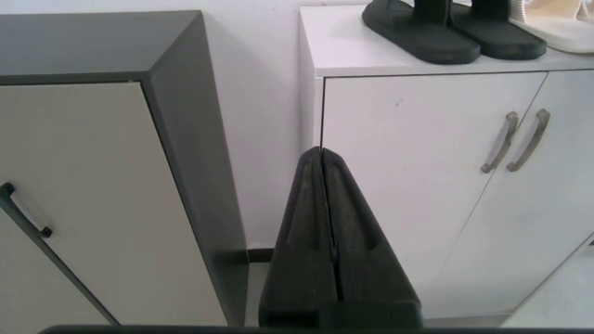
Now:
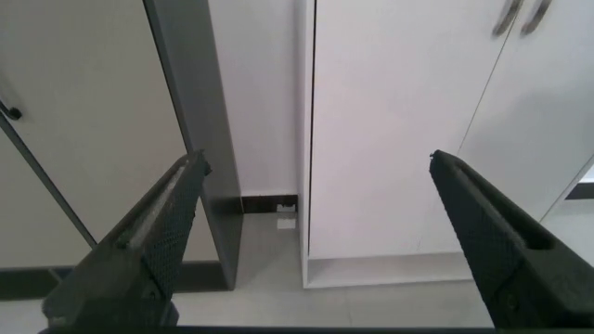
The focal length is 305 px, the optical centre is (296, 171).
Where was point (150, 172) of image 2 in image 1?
[165, 263]
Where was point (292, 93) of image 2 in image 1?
[296, 158]
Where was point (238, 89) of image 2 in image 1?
[244, 156]
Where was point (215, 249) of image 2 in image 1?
[224, 314]
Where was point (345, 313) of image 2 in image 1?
out of view
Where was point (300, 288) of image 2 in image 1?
out of view
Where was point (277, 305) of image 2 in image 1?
out of view
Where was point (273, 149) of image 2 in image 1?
[276, 204]
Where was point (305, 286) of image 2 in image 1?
out of view
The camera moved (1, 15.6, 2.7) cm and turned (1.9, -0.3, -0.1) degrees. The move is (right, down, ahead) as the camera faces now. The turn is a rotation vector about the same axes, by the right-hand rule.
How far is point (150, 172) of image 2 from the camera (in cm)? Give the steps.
Same point in image 1: (165, 263)
Lens distortion: small
Without the rotation = (165, 263) rotated by (-1.9, 0.3, 0.1) degrees = (165, 274)
Shift in y = 274 - 172 = 102 px
Pixels from centre = 274 - 171 = 103 px
Depth = (focal length * move down - pixels from centre * move ahead) / shift = (305 * 15.6 - 103 * 2.7) / 102 = (4758 - 278.1) / 102 = 4479.9 / 102 = 43.9 cm
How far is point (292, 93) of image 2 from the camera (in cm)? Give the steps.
Same point in image 1: (296, 158)
Lens distortion: small
Without the rotation = (296, 158) rotated by (-1.9, 0.3, 0.1) degrees = (298, 168)
Shift in y = 168 - 93 = 75 px
Pixels from centre = 168 - 171 = -3 px
Depth = (focal length * move down - pixels from centre * move ahead) / shift = (305 * 15.6 - (-3) * 2.7) / 75 = (4758 - (-8.1)) / 75 = 4766.1 / 75 = 63.5 cm
